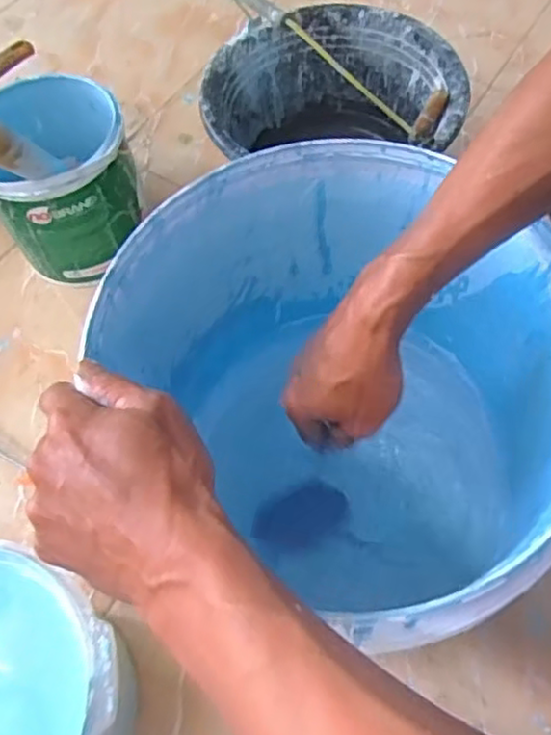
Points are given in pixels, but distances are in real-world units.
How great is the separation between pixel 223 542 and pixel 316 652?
60 mm

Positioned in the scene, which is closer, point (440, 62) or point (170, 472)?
point (170, 472)

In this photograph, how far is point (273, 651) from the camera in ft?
0.857

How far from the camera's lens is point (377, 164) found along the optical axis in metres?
0.470

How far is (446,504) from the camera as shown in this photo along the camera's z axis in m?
0.654

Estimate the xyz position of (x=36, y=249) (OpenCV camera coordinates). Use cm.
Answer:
(-27.8, -13.9, 79.2)

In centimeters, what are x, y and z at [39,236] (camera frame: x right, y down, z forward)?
(-26.8, -15.0, 76.9)

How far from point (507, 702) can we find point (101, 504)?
0.473 meters

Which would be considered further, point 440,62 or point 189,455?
point 440,62

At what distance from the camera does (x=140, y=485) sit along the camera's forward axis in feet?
1.046

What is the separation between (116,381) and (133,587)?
0.104m

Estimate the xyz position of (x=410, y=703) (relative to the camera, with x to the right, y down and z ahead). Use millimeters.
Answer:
(46, 113, 244)

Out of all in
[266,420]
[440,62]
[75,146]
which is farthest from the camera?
[75,146]

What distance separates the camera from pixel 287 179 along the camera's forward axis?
480mm

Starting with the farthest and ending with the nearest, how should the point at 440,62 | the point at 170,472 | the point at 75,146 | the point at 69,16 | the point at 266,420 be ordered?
1. the point at 69,16
2. the point at 75,146
3. the point at 440,62
4. the point at 266,420
5. the point at 170,472

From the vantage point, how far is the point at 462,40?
3.405 feet

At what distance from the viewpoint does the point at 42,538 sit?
1.116ft

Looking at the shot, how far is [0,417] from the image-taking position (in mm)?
778

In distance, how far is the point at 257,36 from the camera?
80.2 centimetres

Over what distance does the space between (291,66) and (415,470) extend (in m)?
0.544

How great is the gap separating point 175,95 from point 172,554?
871 millimetres

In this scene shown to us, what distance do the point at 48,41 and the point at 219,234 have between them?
2.556 ft

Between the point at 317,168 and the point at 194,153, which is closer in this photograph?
the point at 317,168
